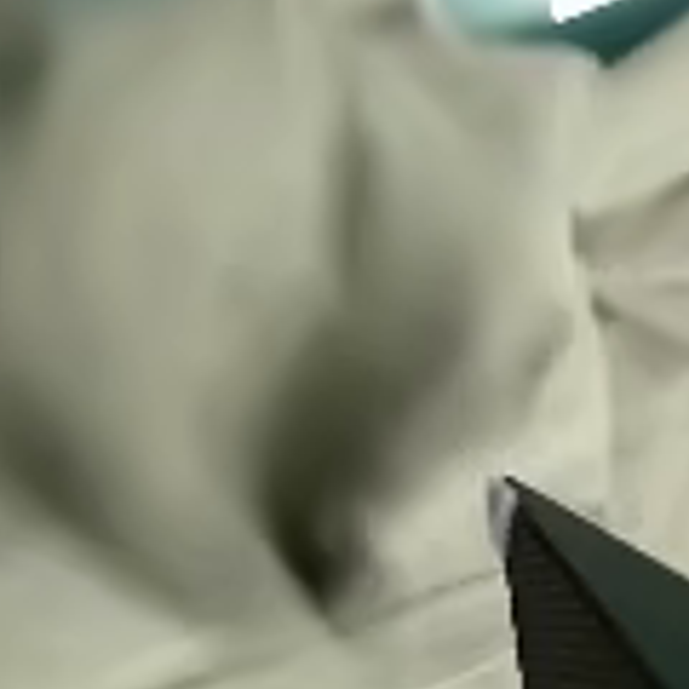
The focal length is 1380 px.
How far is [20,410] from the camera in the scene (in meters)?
0.26

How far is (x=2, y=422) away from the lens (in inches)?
10.04

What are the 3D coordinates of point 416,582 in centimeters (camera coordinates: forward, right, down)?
(31.0, 1.6, 5.3)

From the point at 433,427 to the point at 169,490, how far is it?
0.06 meters

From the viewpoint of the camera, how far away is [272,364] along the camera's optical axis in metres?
0.28

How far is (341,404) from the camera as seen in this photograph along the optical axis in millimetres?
291

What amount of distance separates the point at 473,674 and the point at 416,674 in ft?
0.05

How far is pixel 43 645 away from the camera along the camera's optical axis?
0.883ft

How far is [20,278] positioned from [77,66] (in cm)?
4.1

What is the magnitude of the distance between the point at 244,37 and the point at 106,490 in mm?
92

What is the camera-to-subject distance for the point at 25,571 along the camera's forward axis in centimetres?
26.4

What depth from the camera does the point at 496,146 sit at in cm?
29.6

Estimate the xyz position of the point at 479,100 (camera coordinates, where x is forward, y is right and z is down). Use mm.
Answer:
(293, 28, -52)

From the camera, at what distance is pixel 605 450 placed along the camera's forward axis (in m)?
0.33

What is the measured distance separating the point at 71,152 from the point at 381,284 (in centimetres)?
7.3

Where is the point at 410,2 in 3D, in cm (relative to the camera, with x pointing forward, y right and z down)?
(28.2, 1.4, -7.0)

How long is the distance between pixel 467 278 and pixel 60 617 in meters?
0.11

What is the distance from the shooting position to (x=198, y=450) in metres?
0.28
